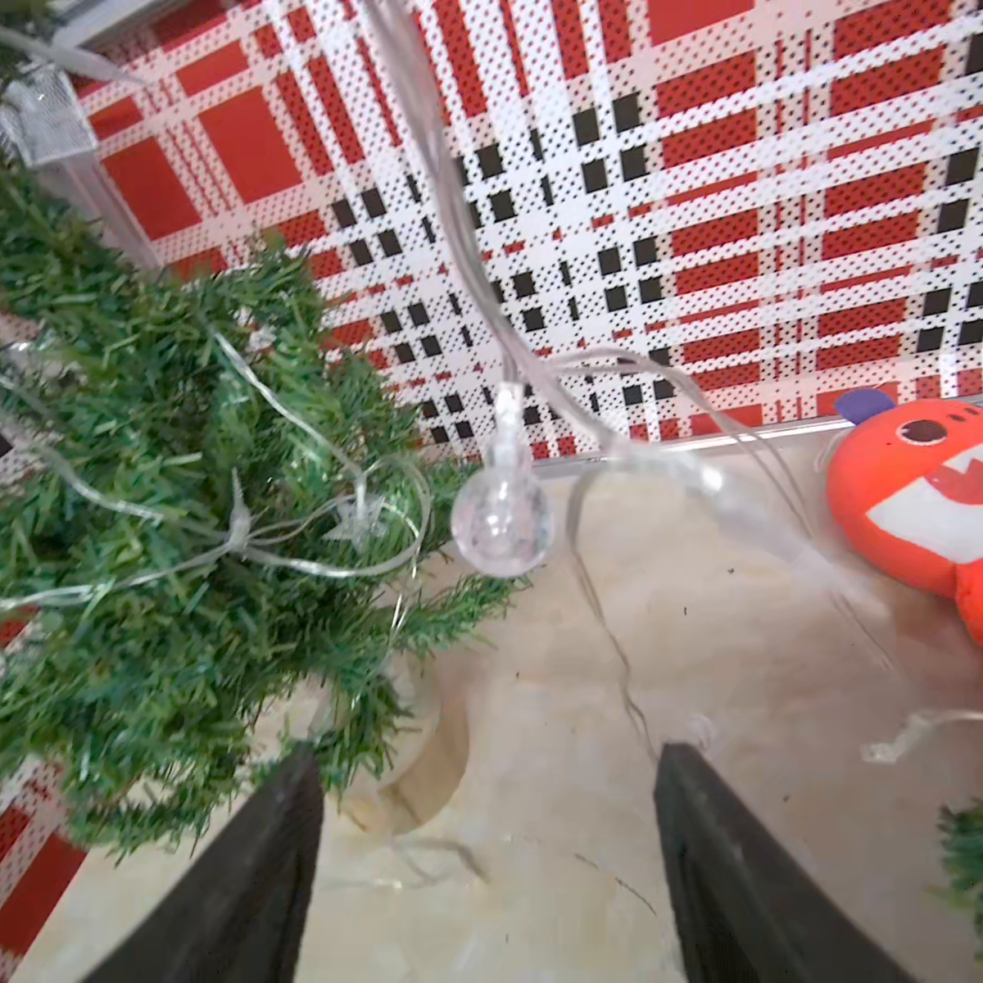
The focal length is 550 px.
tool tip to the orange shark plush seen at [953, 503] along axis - 20 centimetres.
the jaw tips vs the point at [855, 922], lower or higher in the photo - Higher.
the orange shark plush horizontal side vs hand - Right.
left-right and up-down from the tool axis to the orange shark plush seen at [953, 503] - Right by 25 centimetres and down by 5 centimetres.
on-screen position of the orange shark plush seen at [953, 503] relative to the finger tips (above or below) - Above.
